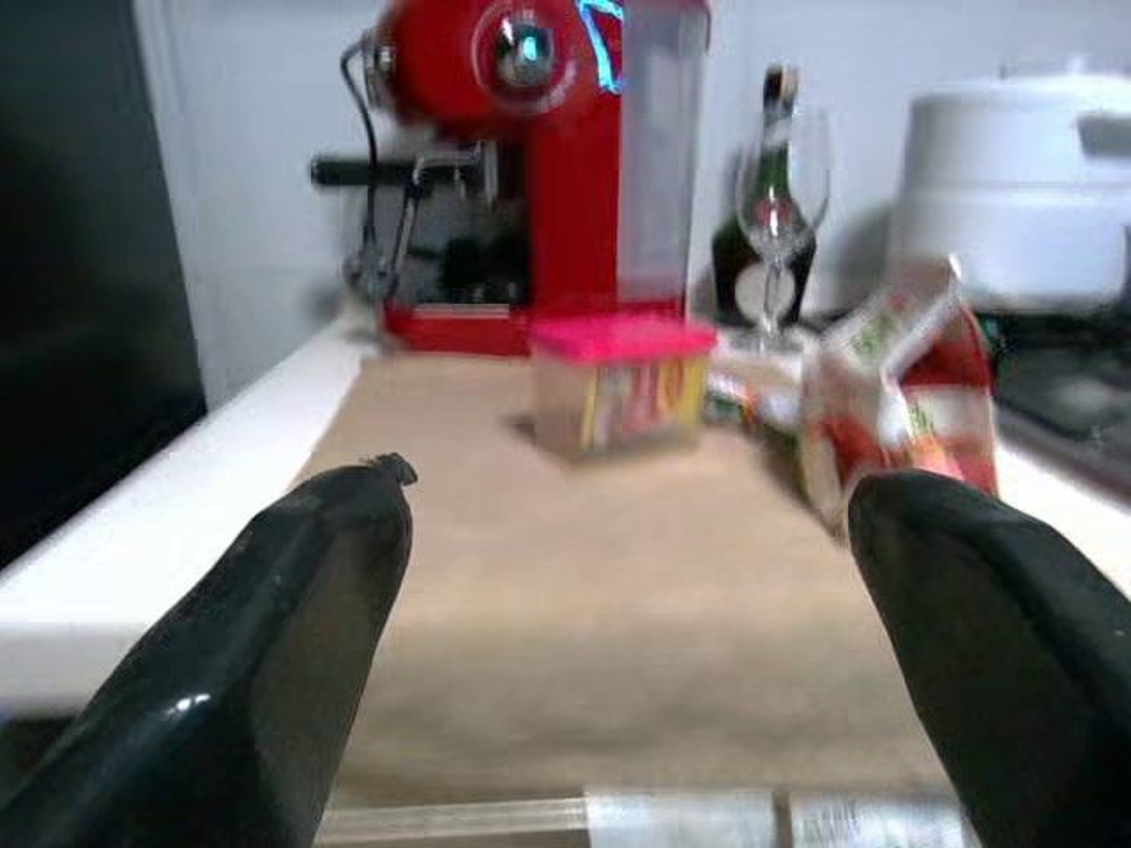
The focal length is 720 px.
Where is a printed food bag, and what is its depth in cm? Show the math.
Location: (896, 380)
Edges: (801, 411), (989, 366)
Apparent size = sqrt((989 - 801)^2 + (411 - 366)^2) = 193 px
Physical size ≈ 7.8 cm
Depth = focal length * physical size / apparent size = 720 * 7.8 / 193 = 29.1 cm
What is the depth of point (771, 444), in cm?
39.6
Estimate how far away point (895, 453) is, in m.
0.28
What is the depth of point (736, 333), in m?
0.67
